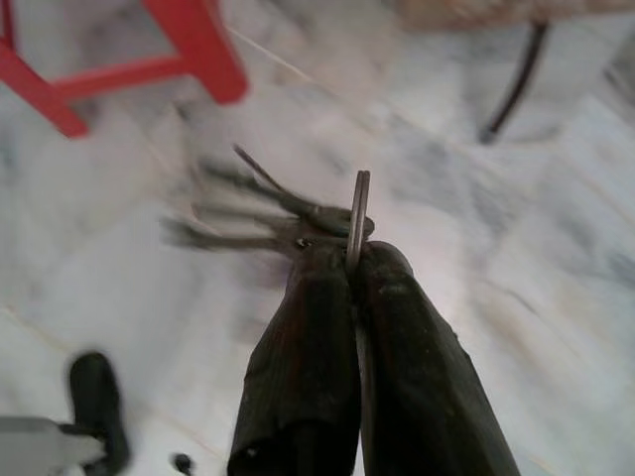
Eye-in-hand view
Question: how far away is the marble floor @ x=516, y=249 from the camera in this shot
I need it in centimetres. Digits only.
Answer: 65.9

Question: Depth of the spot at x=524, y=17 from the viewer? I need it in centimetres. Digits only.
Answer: 41.4

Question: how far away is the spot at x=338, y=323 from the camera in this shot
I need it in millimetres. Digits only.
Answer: 64

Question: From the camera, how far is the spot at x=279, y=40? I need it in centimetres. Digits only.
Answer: 72.1

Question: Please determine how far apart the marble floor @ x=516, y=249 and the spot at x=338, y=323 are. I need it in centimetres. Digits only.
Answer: 68.0

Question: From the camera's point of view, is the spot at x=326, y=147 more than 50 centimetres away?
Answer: yes

